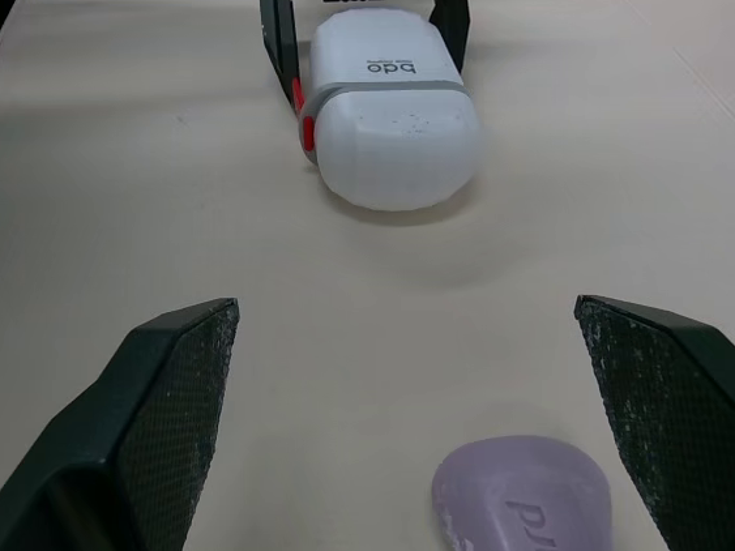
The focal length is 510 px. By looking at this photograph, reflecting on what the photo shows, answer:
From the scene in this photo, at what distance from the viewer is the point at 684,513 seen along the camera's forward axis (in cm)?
7.1

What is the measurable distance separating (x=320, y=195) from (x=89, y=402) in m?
0.176

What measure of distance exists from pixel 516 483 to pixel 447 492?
0.060ft

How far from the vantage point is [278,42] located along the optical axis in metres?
0.245

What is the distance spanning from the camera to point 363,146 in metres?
0.194

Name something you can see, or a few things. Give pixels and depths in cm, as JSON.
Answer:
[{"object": "soap bar", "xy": [535, 512], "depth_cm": 12.8}]

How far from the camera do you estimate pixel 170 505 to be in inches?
2.65

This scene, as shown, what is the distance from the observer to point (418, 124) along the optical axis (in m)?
0.196

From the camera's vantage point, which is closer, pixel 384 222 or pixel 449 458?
pixel 449 458

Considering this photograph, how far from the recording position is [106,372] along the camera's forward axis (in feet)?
0.215

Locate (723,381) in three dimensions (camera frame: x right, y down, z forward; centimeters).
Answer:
(4.5, 1.3, 6.4)

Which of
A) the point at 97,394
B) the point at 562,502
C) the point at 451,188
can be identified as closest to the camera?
the point at 97,394

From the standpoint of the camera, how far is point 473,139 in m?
0.203

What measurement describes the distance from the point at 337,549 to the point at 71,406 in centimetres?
9.2

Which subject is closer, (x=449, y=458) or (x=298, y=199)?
(x=449, y=458)

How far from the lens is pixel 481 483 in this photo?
0.135m

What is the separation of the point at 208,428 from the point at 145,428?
23mm

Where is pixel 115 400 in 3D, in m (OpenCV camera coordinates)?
(-0.030, 0.015, 0.061)
